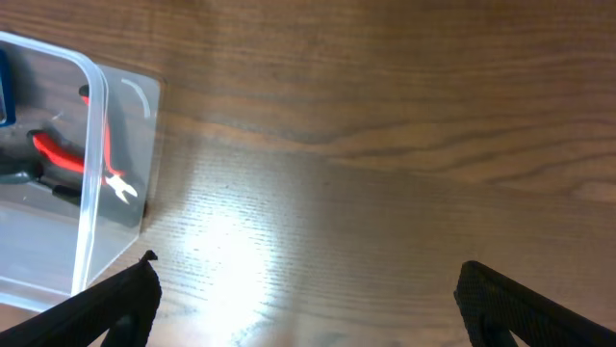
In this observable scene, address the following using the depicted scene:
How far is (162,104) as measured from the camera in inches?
11.19

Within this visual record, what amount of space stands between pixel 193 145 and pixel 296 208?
0.113 metres

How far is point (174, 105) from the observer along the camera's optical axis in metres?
0.284

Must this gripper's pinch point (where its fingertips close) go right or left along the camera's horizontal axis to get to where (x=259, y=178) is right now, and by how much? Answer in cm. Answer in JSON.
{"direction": "left", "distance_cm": 4.3}

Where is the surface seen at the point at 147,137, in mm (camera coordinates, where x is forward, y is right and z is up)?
(292, -148, 33)

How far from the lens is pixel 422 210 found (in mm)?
291

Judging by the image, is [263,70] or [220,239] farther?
[220,239]

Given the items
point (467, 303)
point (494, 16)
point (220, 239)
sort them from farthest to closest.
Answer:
point (220, 239), point (494, 16), point (467, 303)

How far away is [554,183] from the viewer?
0.277m

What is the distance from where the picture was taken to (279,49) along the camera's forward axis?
26.7cm

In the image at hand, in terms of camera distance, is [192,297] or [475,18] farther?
[192,297]

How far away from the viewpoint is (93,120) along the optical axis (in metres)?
0.196

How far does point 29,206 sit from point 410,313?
0.403 meters

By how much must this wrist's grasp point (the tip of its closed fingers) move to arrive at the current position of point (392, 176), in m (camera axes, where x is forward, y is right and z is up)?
(0.191, 0.080, 0.031)

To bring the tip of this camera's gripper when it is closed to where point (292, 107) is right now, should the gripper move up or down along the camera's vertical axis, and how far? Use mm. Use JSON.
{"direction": "up", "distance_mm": 92}

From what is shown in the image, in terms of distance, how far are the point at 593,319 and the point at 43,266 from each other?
0.563 m

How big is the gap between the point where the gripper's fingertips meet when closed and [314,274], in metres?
0.228

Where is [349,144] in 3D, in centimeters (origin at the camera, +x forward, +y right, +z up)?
(28.1, 4.0, 2.5)

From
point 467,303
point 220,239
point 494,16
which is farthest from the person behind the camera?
point 220,239

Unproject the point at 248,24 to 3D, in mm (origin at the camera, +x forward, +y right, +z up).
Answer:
(264, -48, 125)

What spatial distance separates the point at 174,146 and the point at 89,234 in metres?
0.109

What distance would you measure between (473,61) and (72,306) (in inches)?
11.68

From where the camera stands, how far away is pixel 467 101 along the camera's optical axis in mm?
266

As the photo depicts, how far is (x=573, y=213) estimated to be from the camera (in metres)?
0.281

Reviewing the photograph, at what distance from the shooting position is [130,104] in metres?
0.286

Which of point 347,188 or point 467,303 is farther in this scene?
point 347,188

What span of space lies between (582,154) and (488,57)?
0.121 m
